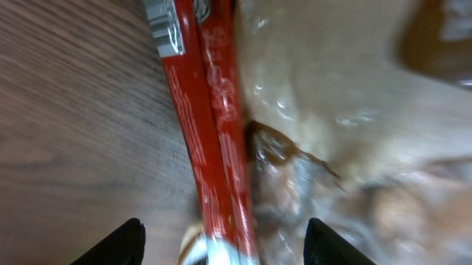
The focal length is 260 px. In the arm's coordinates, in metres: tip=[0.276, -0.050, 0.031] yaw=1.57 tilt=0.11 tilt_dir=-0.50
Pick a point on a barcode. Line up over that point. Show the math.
Barcode: at (161, 20)
Spot straight below the gripper: (221, 202)
Offset right in the picture ≈ -0.019 m
Offset up in the picture ≈ 0.069 m
Picture right, in the arm's axes = (cos(yaw), sin(yaw)) = (cos(1.57), sin(1.57)) = (0.001, 1.000)
Picture up, in the arm's axes = (-sin(yaw), cos(yaw)) = (-1.000, 0.001)
Move = offset right × picture right + offset up × picture up = -0.019 × (0.001, 1.000) + 0.069 × (-1.000, 0.001) = (-0.069, -0.019) m
Goal = tip + move = (0.276, -0.050) + (-0.069, -0.019) = (0.207, -0.069) m
Distance to move = √((-0.069)² + (-0.019)²) = 0.072 m
Lined up already (within 0.02 m)? 0.072 ≥ 0.02, so no
